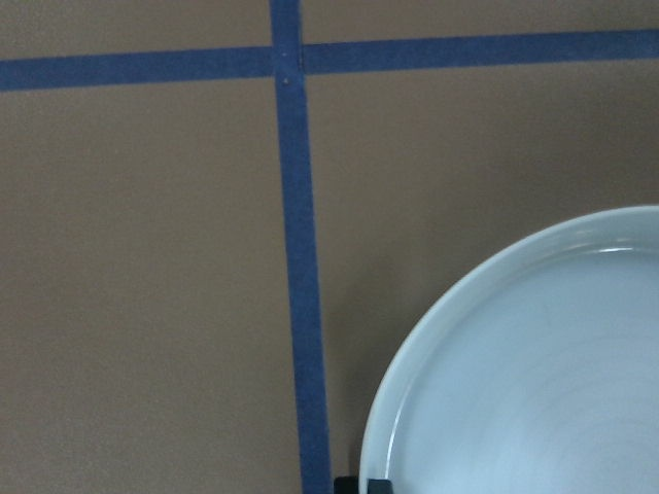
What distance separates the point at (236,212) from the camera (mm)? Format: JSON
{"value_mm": 164}
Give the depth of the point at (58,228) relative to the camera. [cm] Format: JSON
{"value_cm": 16.3}
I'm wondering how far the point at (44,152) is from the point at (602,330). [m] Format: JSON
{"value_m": 0.195}
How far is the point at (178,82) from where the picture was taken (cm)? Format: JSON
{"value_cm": 16.3}
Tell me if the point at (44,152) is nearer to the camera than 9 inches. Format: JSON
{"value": true}
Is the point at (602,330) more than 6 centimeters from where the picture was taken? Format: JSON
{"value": true}
